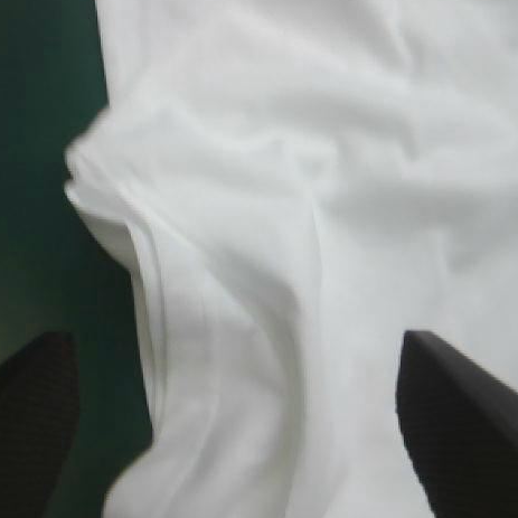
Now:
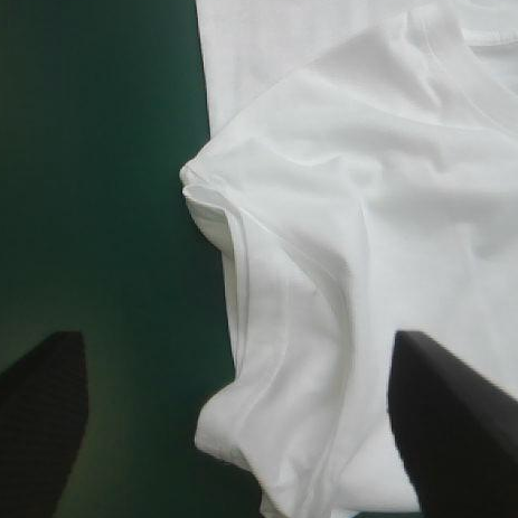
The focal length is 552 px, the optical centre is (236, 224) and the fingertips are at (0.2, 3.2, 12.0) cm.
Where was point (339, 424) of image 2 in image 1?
[289, 500]
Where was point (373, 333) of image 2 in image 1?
[326, 379]
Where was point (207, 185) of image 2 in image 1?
[105, 179]
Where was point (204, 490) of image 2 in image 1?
out of view
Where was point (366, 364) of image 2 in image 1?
[319, 421]
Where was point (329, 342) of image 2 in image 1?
[271, 396]
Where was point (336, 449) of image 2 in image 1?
out of view
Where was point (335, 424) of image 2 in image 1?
[284, 500]
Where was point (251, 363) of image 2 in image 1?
[172, 423]
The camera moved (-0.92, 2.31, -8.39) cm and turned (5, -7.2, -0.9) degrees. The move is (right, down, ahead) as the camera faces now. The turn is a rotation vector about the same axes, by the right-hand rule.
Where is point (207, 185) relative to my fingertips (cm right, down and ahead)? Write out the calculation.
Same point in image 1: (105, 179)
Lens distortion: small
With the camera's turn undone = (105, 179) rotated by (-5, 7.2, 0.9) degrees = (177, 226)
Shift in y = 226 - 185 = 41 px
Pixels from centre = 226 - 224 = 2 px
Depth = (focal length * move down - pixels from centre * move ahead) / shift = (552 * 2.31 - 2 * (-8.39)) / 41 = (1275.12 - (-16.78)) / 41 = 1291.9 / 41 = 31.5 cm
Right of the camera = (x - centre x) * depth / focal length = (207 - 236) * 31.5 / 552 = -1.7 cm
Down from the camera = (y - centre y) * depth / focal length = (185 - 224) * 31.5 / 552 = -2.2 cm
Offset = (right, down, depth) - fingertips = (-1.7, -2.2, 31.5) - (0.2, 3.2, 12.0) = (-1.9, -5.4, 19.5) cm
Would the fingertips close on that exact spot? no
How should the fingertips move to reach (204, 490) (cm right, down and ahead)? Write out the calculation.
Same point in image 1: out of view, so can't triangulate
Depth by eye: about 30.6 cm
Right of the camera: about -1.7 cm
Down from the camera: about 14.6 cm
Offset = (right, down, depth) - fingertips = (-1.7, 14.6, 30.6) - (0.2, 3.2, 12.0) = (-1.9, 11.4, 18.6) cm
Would the fingertips close on that exact spot? no
